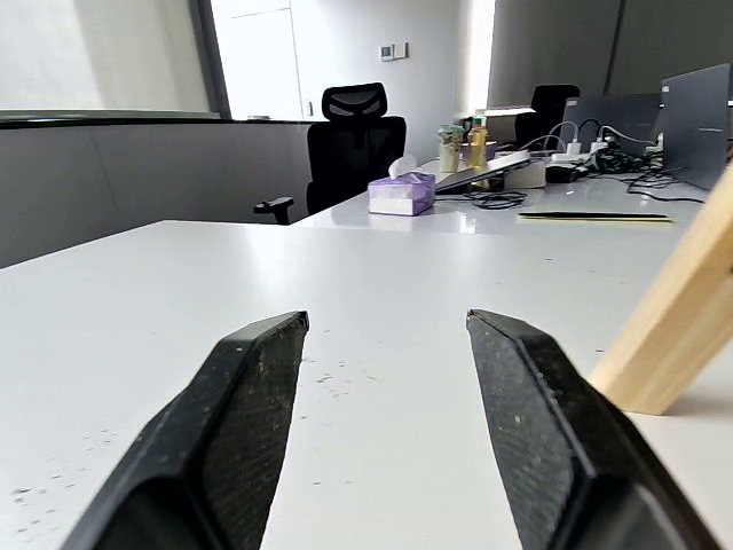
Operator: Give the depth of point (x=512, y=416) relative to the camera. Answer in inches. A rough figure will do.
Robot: It's roughly 3 inches from the lens.
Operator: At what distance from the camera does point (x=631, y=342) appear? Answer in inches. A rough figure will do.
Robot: Point (x=631, y=342) sits about 7 inches away.
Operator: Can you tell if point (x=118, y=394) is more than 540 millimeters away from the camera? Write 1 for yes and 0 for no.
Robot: 0
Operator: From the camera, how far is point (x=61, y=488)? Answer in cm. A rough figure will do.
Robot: Depth: 17 centimeters.
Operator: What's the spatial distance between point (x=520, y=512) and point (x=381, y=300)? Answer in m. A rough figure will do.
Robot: Estimated: 0.27 meters.
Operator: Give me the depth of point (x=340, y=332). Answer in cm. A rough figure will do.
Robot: It's roughly 28 centimeters from the lens.
